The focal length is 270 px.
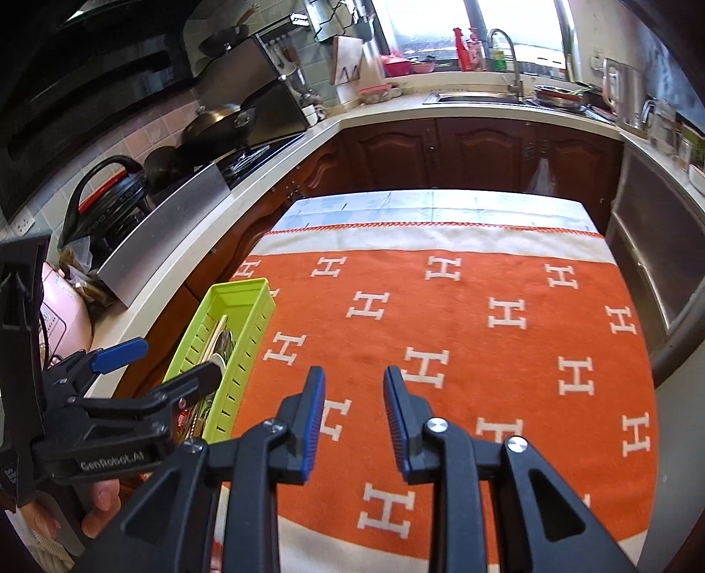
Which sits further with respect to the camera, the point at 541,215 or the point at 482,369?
the point at 541,215

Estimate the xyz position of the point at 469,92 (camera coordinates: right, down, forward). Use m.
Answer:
(0.571, -1.043, 0.930)

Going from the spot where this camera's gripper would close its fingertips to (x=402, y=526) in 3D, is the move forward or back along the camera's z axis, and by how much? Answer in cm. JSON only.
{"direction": "forward", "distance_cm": 4.0}

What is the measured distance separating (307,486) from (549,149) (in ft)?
3.617

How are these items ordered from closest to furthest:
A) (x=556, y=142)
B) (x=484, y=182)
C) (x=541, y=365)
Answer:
(x=541, y=365) < (x=556, y=142) < (x=484, y=182)

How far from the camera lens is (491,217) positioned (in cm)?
40.3

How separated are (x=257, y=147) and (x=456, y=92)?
99.2 cm

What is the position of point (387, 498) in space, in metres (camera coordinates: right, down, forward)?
(0.031, 0.171, 0.191)

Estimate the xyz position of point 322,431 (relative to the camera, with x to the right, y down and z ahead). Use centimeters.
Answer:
(-3.1, 12.9, 25.0)

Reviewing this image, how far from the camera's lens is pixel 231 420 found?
0.272 metres

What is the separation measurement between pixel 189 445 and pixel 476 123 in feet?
3.341

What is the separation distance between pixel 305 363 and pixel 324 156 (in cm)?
75.1

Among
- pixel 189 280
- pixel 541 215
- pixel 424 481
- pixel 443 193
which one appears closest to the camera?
pixel 424 481

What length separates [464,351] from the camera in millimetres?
267

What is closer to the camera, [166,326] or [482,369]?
[482,369]

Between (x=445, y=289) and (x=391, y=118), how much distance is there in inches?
30.74

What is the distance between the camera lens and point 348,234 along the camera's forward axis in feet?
1.508

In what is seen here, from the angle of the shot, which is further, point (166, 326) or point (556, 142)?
point (556, 142)

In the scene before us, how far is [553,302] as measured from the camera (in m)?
0.267

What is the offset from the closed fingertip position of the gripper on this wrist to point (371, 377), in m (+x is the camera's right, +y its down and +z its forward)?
(0.018, 0.041, 0.149)

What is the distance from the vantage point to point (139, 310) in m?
0.330

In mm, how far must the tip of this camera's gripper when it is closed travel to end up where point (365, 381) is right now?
154

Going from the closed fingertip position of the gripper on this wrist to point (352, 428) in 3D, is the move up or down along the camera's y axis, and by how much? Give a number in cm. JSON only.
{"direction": "down", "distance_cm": 8.6}

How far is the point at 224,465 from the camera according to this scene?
2.51 inches

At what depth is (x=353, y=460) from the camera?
8.79 inches

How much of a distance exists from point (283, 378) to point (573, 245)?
465 mm

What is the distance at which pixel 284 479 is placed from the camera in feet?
0.215
